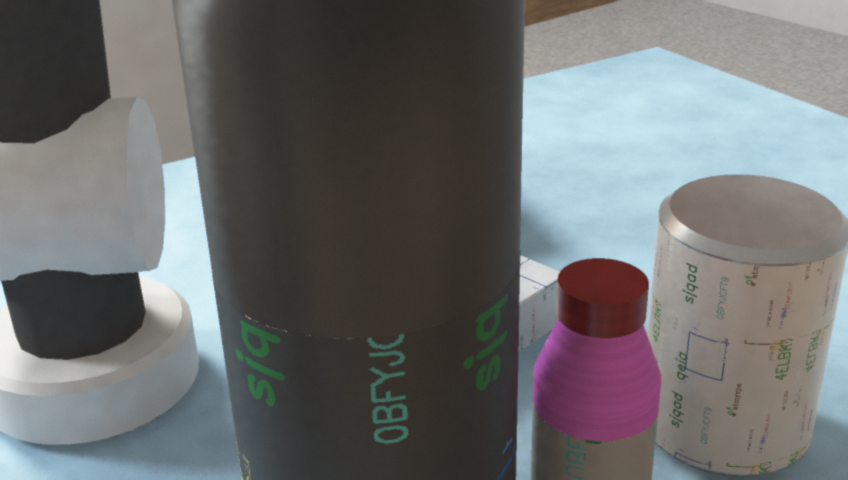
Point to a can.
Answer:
[743,319]

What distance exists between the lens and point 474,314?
266mm

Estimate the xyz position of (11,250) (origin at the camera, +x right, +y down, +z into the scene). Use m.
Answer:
(-0.171, 0.004, 0.425)

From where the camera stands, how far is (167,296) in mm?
507

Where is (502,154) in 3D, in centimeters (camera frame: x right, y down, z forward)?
(1.9, -2.1, 25.4)

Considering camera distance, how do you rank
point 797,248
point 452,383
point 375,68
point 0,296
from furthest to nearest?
point 0,296 → point 797,248 → point 452,383 → point 375,68

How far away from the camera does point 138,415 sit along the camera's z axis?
0.47m

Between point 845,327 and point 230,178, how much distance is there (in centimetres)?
39.1

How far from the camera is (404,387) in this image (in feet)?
0.87

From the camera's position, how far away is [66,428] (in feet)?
1.49

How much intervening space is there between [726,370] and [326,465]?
0.636ft

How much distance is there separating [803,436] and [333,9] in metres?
0.30

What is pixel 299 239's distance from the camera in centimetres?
24.4

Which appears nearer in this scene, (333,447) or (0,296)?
(333,447)

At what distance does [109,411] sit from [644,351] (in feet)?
0.80

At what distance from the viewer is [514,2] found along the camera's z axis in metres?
0.24

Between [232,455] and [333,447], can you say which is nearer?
[333,447]

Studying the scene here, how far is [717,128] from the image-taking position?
0.76 meters
